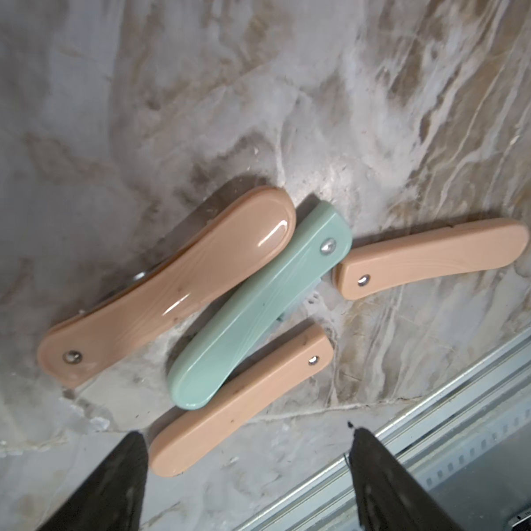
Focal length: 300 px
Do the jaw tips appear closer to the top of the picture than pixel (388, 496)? Yes.
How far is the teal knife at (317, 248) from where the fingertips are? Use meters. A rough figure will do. 0.07 m.
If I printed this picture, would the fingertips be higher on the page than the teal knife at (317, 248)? No.
